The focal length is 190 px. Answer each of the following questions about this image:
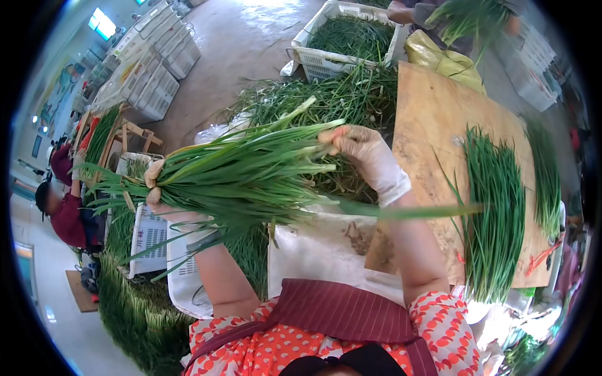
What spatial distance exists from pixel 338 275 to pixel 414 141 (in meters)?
0.344

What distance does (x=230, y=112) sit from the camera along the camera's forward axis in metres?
1.120

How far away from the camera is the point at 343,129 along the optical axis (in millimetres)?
253

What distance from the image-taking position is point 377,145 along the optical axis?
9.57 inches

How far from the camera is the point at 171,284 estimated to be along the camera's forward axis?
56.1 centimetres

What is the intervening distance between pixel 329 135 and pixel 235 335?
0.968 ft

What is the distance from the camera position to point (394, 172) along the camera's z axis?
9.61 inches

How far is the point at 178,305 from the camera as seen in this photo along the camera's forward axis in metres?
0.537

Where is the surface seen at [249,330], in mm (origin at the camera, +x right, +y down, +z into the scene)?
(-71, 187, 193)

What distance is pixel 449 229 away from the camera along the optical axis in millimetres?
327

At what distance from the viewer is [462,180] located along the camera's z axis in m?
0.338

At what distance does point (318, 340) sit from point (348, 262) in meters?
0.215

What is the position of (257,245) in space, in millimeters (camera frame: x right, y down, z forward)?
(-177, 222, 700)

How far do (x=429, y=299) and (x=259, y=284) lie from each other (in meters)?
0.677

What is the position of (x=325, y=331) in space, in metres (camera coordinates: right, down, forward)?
(0.028, 0.182, 0.191)

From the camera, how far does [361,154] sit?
245mm
